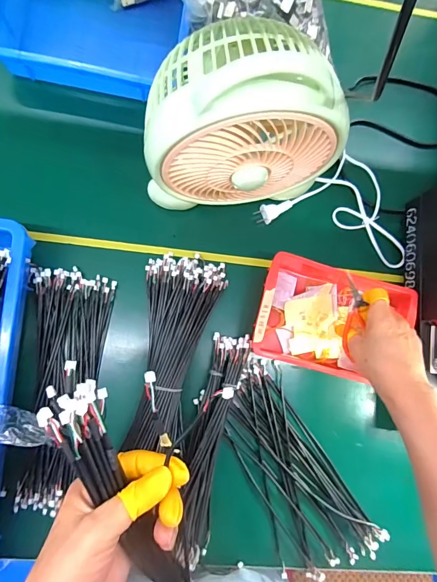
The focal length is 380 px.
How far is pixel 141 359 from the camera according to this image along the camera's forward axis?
50.1cm

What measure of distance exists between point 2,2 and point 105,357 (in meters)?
0.46

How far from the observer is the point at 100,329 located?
49.2 cm

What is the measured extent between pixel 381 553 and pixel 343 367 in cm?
24.5

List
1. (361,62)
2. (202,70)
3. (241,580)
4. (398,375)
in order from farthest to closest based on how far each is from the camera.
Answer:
(361,62) > (241,580) > (398,375) > (202,70)

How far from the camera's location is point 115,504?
229mm

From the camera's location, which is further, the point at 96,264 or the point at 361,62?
the point at 361,62

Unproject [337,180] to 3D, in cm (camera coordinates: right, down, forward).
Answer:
(16.6, -15.5, 52.8)

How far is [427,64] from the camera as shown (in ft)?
1.93

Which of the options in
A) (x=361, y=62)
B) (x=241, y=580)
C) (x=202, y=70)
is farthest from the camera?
(x=361, y=62)

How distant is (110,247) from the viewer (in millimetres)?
498

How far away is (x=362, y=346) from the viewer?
0.42m

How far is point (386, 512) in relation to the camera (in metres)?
0.51

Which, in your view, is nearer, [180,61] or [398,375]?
[180,61]

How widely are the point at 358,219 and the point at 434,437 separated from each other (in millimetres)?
306

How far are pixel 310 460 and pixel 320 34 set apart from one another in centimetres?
57.0

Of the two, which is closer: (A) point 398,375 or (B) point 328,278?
(A) point 398,375

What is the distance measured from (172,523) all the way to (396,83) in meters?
0.65

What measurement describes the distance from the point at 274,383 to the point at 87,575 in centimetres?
33.0

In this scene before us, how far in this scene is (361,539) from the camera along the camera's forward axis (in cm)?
49.0

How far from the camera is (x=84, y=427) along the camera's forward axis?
0.23m

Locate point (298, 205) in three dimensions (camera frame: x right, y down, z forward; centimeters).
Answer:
(11.2, -11.9, 53.0)

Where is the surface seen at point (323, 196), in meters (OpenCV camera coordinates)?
(0.149, -0.134, 0.537)
